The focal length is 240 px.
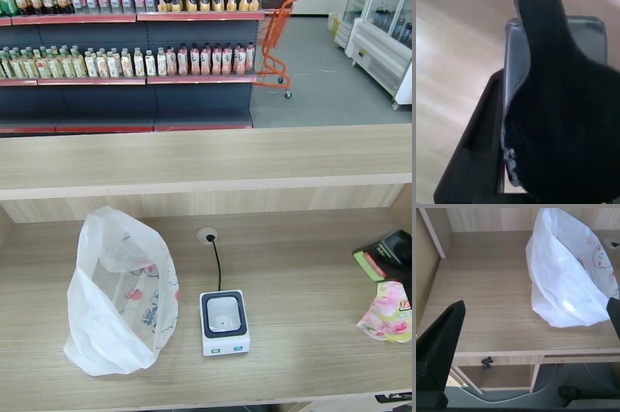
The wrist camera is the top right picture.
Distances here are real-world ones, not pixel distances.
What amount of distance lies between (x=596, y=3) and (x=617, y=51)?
9.4cm

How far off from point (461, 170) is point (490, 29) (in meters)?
0.32

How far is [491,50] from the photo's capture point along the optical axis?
0.36m

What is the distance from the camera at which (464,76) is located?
13.60 inches

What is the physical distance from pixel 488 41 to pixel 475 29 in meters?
0.03

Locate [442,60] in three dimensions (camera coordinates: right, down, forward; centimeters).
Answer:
(-10.6, -5.8, 34.2)

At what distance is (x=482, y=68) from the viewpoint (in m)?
0.35

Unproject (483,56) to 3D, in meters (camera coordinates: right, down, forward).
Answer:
(-0.051, -0.068, 0.357)

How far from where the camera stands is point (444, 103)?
33.4 centimetres

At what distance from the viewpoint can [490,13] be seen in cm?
37.2

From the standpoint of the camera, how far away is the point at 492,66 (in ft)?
1.17

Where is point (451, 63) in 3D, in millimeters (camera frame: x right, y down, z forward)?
(-94, -55, 344)

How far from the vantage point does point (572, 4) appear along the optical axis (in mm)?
412

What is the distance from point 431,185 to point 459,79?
142mm

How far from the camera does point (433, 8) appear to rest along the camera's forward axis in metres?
0.35

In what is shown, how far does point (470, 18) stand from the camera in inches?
14.28
